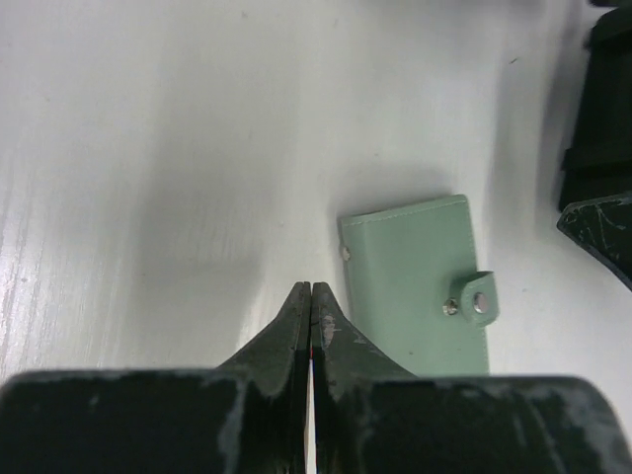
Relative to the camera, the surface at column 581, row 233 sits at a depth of 6.8 inches.
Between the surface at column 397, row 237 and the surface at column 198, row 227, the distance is 3.3 inches.
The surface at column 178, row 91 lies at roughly 6.4 inches from the camera.
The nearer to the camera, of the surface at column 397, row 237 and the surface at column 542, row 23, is the surface at column 397, row 237.
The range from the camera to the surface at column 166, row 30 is 6.3 inches.
